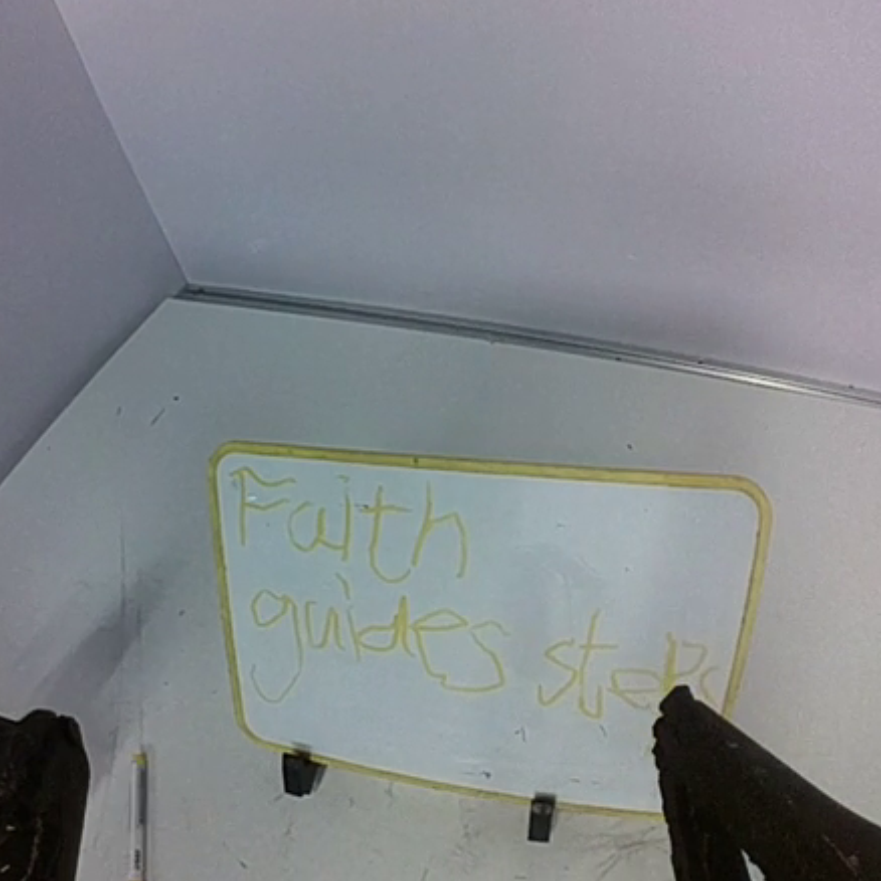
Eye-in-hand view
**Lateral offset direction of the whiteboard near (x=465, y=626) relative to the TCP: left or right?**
right

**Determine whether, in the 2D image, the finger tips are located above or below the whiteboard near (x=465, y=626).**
below

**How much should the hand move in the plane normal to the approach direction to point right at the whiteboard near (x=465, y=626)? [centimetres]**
right: 5.1 and down: 17.1

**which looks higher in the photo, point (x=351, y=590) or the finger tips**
point (x=351, y=590)

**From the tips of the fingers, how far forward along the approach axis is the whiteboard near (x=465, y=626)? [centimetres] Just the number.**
20.1

